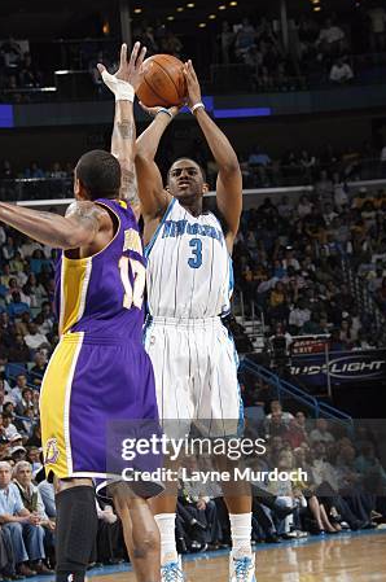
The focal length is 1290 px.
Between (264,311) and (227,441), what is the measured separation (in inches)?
720

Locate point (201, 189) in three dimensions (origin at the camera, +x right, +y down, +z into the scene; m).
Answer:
(0.05, -0.59, 7.49)

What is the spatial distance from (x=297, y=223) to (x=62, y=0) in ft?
29.5

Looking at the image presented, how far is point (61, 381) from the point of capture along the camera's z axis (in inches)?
230

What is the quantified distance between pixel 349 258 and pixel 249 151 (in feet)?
23.1

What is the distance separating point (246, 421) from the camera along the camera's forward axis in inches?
729

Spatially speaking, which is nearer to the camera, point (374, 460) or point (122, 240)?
point (122, 240)

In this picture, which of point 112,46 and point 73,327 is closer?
point 73,327

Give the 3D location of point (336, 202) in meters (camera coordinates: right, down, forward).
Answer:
(3.28, -2.02, 29.68)

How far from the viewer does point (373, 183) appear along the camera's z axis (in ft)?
102

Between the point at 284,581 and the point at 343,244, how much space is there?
1610 cm

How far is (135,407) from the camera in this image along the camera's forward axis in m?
5.94

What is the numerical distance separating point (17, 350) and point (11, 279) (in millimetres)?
2936

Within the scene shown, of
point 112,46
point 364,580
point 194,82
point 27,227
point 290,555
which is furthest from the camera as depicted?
point 112,46

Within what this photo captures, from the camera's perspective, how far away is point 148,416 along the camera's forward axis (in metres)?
6.03

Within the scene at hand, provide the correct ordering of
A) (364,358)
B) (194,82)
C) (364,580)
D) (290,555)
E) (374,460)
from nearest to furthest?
(194,82) → (364,580) → (290,555) → (374,460) → (364,358)

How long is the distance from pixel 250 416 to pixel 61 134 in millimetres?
13815

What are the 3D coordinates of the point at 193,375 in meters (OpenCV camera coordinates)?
(0.00, 0.48, 7.37)

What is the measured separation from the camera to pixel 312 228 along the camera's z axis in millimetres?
28681

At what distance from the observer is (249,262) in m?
27.0

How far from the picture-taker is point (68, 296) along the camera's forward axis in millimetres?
5933

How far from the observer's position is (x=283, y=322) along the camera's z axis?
25.2m

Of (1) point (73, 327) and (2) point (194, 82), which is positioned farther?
(2) point (194, 82)
